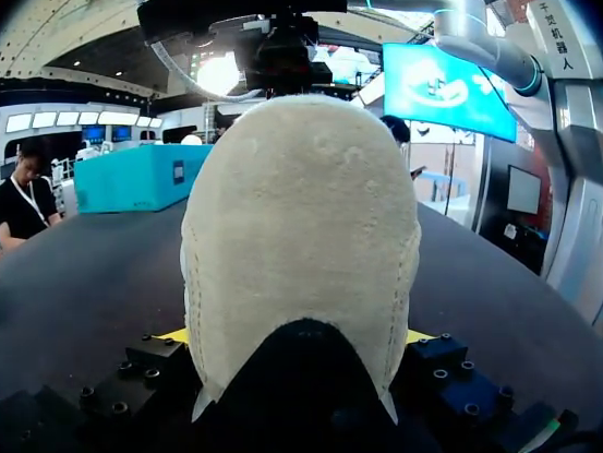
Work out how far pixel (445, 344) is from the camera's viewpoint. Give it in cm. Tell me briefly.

The z-distance from the camera to pixel (445, 344) is 6.8 centimetres.

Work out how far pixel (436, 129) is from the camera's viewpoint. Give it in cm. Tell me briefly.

The z-distance from the camera to pixel (436, 129) is 325.3 centimetres.

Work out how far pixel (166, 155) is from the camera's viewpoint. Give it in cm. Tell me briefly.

The z-distance from the camera to pixel (166, 155) is 42.1 centimetres.

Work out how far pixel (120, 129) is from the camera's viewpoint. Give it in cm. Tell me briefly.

The z-distance from the camera to pixel (120, 129) is 424.0 centimetres.

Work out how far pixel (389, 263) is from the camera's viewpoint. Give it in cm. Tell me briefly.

The z-distance from the camera to pixel (389, 263) is 5.6 centimetres.

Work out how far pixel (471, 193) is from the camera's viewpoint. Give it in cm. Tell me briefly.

The z-distance from the camera to pixel (471, 193) is 154.8 centimetres.

